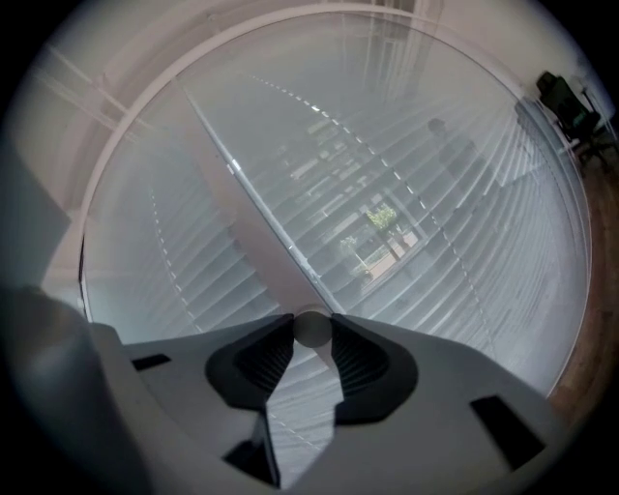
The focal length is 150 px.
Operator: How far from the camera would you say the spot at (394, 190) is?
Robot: Roughly 14.5 cm.
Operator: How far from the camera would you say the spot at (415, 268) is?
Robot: Roughly 13.5 cm.
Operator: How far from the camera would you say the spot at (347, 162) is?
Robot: Roughly 15.5 cm.
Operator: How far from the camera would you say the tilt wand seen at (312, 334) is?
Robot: Roughly 9.9 cm.
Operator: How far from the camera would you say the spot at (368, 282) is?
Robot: Roughly 14.1 cm.
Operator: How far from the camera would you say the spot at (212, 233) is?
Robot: Roughly 16.8 cm.
